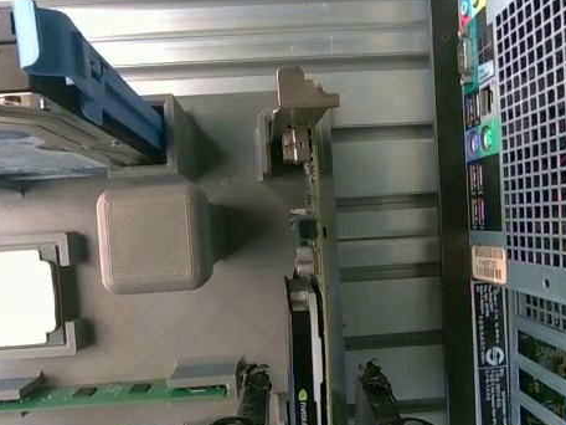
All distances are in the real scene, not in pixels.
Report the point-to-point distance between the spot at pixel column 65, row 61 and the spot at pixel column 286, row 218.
about 17 cm
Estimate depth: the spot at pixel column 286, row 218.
about 27 cm
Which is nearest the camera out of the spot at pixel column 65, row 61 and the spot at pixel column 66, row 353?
the spot at pixel column 65, row 61
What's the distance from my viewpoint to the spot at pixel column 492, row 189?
about 23 cm
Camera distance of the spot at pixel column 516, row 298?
about 25 cm
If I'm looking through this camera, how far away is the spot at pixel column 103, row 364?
about 27 cm
